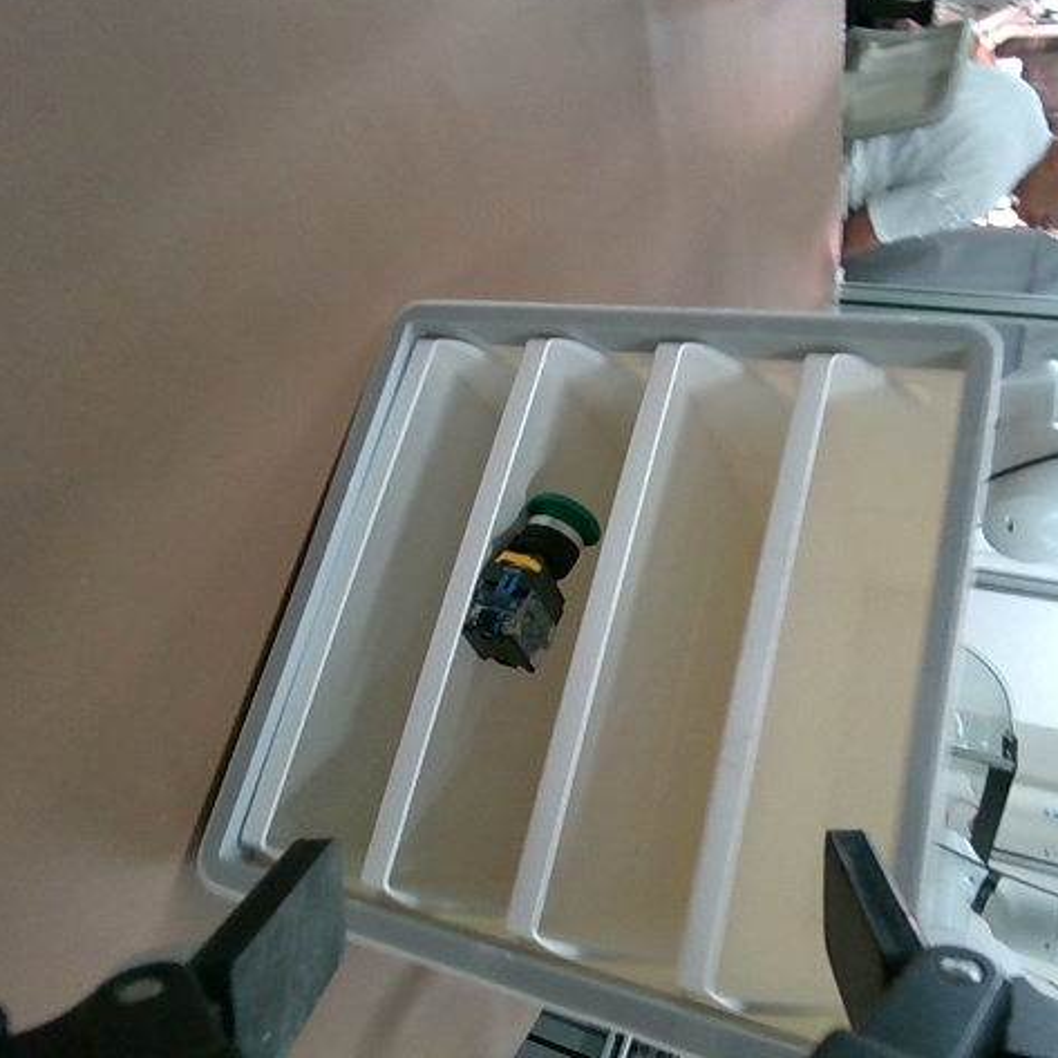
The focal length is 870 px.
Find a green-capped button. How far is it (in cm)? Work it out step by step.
Location: (529, 580)
Opposite edges: (490, 661), (567, 497)
Span in the image = sqrt((567 - 490)**2 + (661 - 497)**2) = 181 px
Actual span ~ 8.3 cm
Distance = focal length * actual span / span in the image = 870 * 8.3 / 181 = 39.9 cm
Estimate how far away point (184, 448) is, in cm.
33.5
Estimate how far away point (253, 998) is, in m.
0.118
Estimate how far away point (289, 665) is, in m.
0.383
